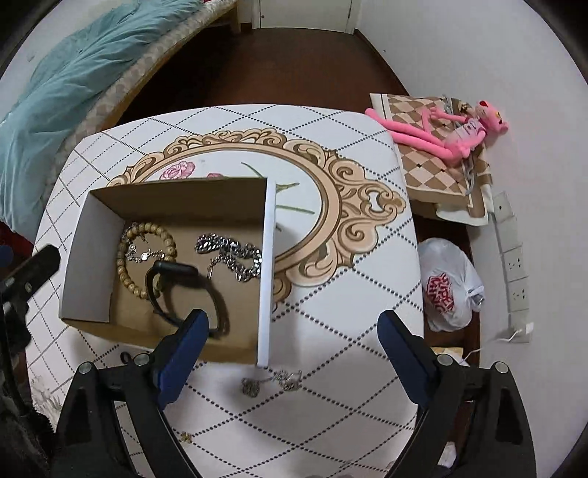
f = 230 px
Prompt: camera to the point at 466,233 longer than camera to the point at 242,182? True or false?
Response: true

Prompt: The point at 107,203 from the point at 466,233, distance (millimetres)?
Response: 926mm

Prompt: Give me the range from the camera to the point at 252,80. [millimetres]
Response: 956mm

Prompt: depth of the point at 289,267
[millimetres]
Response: 201mm

